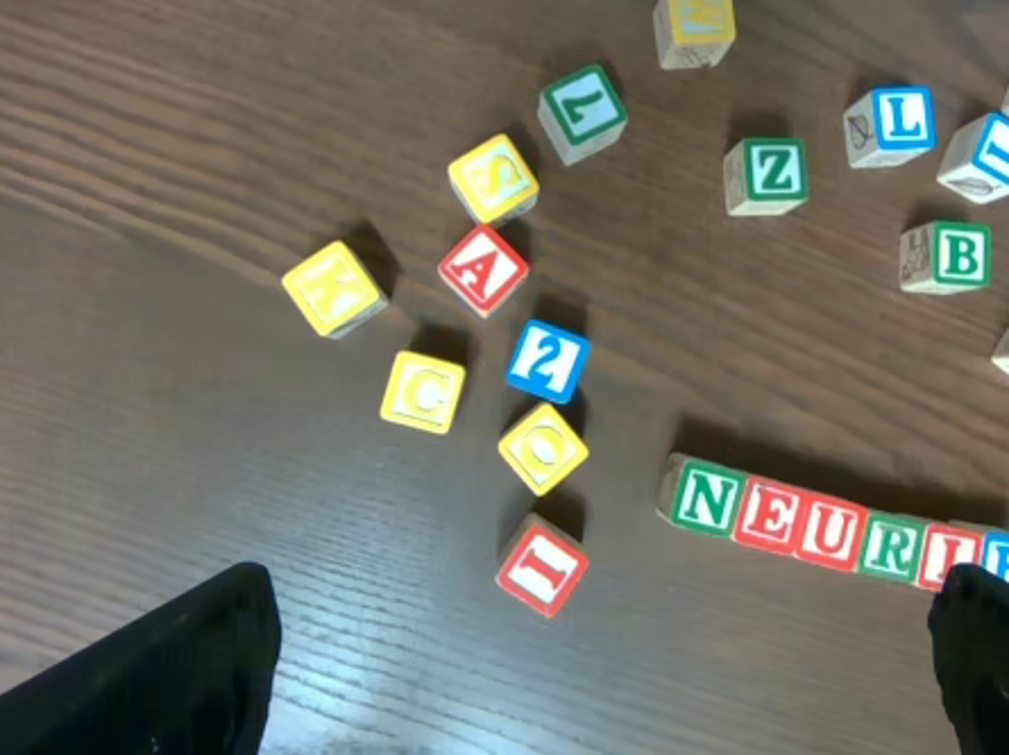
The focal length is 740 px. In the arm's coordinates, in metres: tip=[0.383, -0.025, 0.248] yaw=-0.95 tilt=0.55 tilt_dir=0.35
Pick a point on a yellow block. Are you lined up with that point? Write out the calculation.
Yellow block: pixel (425, 382)
Going straight down, the gripper lands at: (511, 462)
Gap right in the picture ~ -0.037 m
Gap up in the picture ~ 0.034 m
Picture right, in the arm's axes = (cos(yaw), sin(yaw)) = (cos(-0.95), sin(-0.95)) = (0.582, -0.813)
Picture up, in the arm's axes = (-sin(yaw), cos(yaw)) = (0.813, 0.582)
Move = gap right * picture right + gap up * picture up = -0.037 * (0.582, -0.813) + 0.034 * (0.813, 0.582) = (0.006, 0.050) m
Target = tip + move = (0.383, -0.025) + (0.006, 0.050) = (0.389, 0.025) m
Length of the move = sqrt(0.006**2 + 0.050**2) = 0.050 m
Lined up (within 0.02 m)? 0.050 >= 0.02, so no
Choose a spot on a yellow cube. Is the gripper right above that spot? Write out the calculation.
Yellow cube: pixel (540, 447)
Going straight down, the gripper lands at: (511, 462)
Gap right in the picture ~ 0.012 m
Gap up in the picture ~ 0.007 m
Picture right, in the arm's axes = (cos(yaw), sin(yaw)) = (cos(-0.95), sin(-0.95)) = (0.582, -0.813)
Picture up, in the arm's axes = (-sin(yaw), cos(yaw)) = (0.813, 0.582)
Move = gap right * picture right + gap up * picture up = 0.012 * (0.582, -0.813) + 0.007 * (0.813, 0.582) = (0.013, -0.006) m
Target = tip + move = (0.383, -0.025) + (0.013, -0.006) = (0.396, -0.031) m
Length of the move = sqrt(0.013**2 + (-0.006)**2) = 0.014 m
Lined up (within 0.02 m)? 0.014 < 0.02, so yes
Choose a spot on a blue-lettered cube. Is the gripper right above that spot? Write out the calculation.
Blue-lettered cube: pixel (989, 162)
Going straight down, the gripper lands at: (511, 462)
Gap right in the picture ~ 0.227 m
Gap up in the picture ~ 0.145 m
Picture right, in the arm's axes = (cos(yaw), sin(yaw)) = (cos(-0.95), sin(-0.95)) = (0.582, -0.813)
Picture up, in the arm's axes = (-sin(yaw), cos(yaw)) = (0.813, 0.582)
Move = gap right * picture right + gap up * picture up = 0.227 * (0.582, -0.813) + 0.145 * (0.813, 0.582) = (0.250, -0.100) m
Target = tip + move = (0.383, -0.025) + (0.250, -0.100) = (0.633, -0.125) m
Length of the move = sqrt(0.250**2 + (-0.100)**2) = 0.269 m
Lined up (within 0.02 m)? 0.269 >= 0.02, so no
